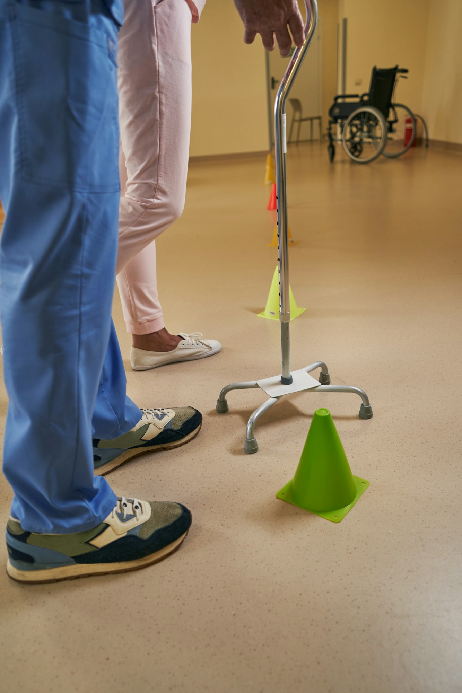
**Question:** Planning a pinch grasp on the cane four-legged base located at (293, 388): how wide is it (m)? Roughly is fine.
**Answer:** 0.2 m

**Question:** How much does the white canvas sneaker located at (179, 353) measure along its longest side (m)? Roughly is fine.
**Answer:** 0.2 m

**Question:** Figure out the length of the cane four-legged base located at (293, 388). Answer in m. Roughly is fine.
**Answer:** 0.3 m

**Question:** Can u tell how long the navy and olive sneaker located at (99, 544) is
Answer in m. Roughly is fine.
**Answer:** 0.3 m

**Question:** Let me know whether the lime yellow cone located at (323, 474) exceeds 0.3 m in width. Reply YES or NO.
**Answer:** NO

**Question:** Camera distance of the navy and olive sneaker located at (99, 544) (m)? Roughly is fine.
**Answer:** 1.0 m

